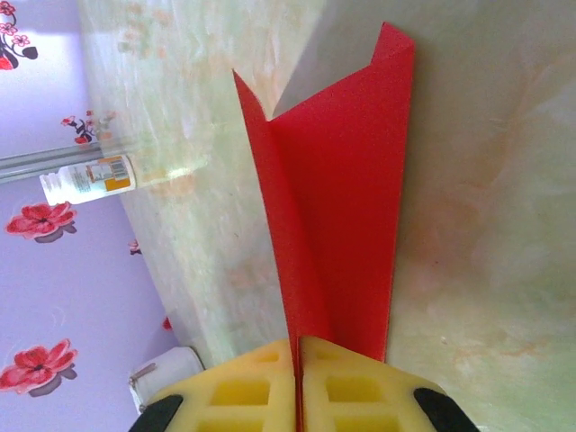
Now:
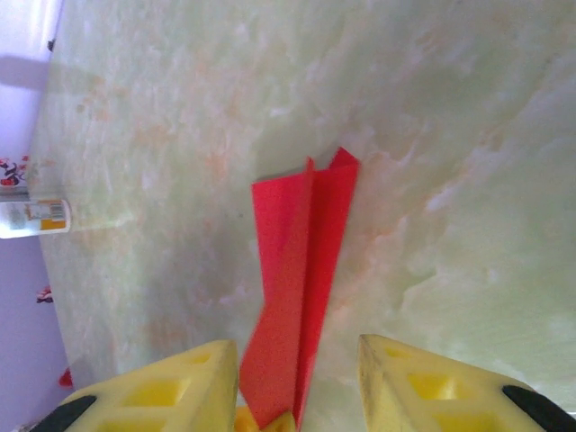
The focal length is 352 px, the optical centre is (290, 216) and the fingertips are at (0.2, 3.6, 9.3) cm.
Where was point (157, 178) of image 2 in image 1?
[197, 122]
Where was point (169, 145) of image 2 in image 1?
[201, 73]
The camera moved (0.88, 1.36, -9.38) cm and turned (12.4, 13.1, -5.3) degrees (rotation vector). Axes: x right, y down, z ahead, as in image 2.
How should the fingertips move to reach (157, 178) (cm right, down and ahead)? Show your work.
Match in image 1: (197, 122)
Lens distortion: small
Corrected for the turn = (197, 122) rotated by (-12.4, -13.1, 5.3) degrees = (115, 183)
Disparity in x = 115 - 157 = -42 px
Pixels from centre = 115 - 290 = -175 px
Depth = (focal length * move right - pixels from centre * move ahead) / disparity = (352 * 0.88 - (-175) * (-9.38)) / (-42) = (309.76 - 1641.5) / (-42) = -1331.74 / (-42) = 31.7 cm
Right of the camera = (x - centre x) * depth / focal length = (157 - 290) * 31.7 / 352 = -12.0 cm
Down from the camera = (y - centre y) * depth / focal length = (178 - 216) * 31.7 / 352 = -3.4 cm
From the fingertips = (right, down, depth) - fingertips = (-12.0, -3.4, 31.7) - (0.2, 3.6, 9.3) = (-12.2, -7.0, 22.4) cm
Between the fingers? no
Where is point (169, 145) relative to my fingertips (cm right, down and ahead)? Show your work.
Match in image 1: (201, 73)
Lens distortion: small
Corrected for the turn = (201, 73) rotated by (-12.4, -13.1, 5.3) degrees = (129, 137)
Disparity in x = 129 - 169 = -40 px
Pixels from centre = 129 - 290 = -161 px
Depth = (focal length * move right - pixels from centre * move ahead) / disparity = (352 * 0.88 - (-161) * (-9.38)) / (-40) = (309.76 - 1510.18) / (-40) = -1200.42 / (-40) = 30.0 cm
Right of the camera = (x - centre x) * depth / focal length = (169 - 290) * 30.0 / 352 = -10.3 cm
Down from the camera = (y - centre y) * depth / focal length = (145 - 216) * 30.0 / 352 = -6.1 cm
From the fingertips = (right, down, depth) - fingertips = (-10.3, -6.1, 30.0) - (0.2, 3.6, 9.3) = (-10.5, -9.7, 20.7) cm
Between the fingers? no
